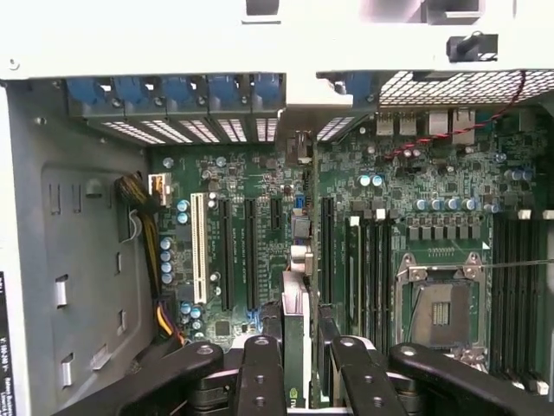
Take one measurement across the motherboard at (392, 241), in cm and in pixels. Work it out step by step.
Physical size ~ 31.8 cm
Opposite edges: (160, 237), (543, 245)
Size in the image = sqrt((543 - 160)**2 + (245 - 237)**2) = 383 px
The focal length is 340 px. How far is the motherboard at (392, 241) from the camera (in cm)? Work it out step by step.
Depth = focal length * physical size / size in the image = 340 * 31.8 / 383 = 28.2 cm
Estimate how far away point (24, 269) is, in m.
0.134
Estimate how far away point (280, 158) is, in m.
0.273
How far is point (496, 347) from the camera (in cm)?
28.5
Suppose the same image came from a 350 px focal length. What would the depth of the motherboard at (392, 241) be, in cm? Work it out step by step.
Depth = focal length * physical size / size in the image = 350 * 31.8 / 383 = 29.1 cm
